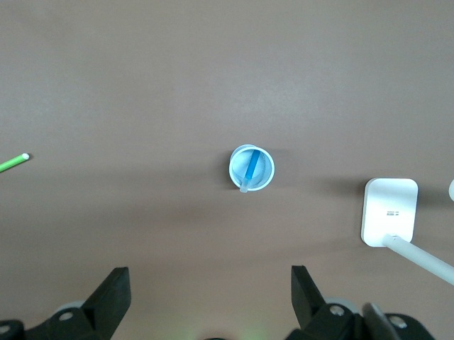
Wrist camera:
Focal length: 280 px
* **lateral correction for the blue cup located at (264, 178):** Right
* **the blue cup located at (264, 178) depth along approach from the fingertips:** 41.5cm
